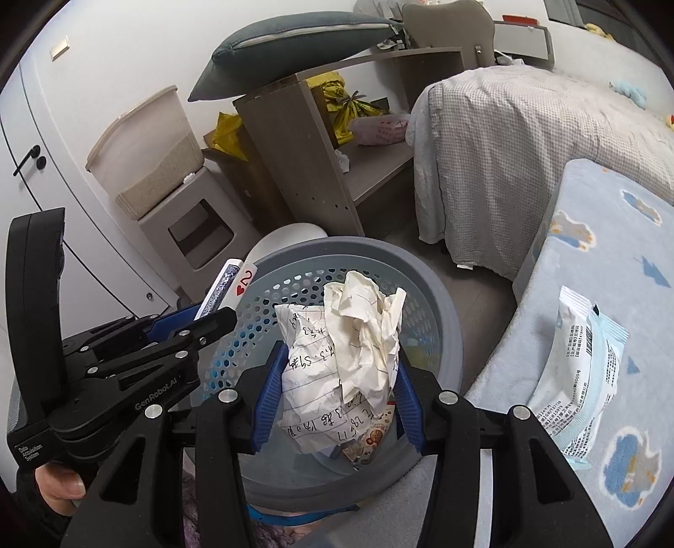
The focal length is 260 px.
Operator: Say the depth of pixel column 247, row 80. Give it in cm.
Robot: 34.7 cm.
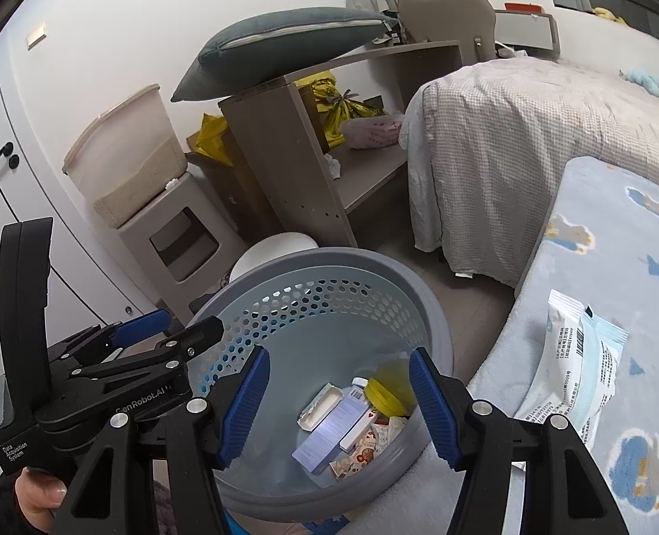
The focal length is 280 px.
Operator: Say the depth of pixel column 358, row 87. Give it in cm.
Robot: 133.5 cm.
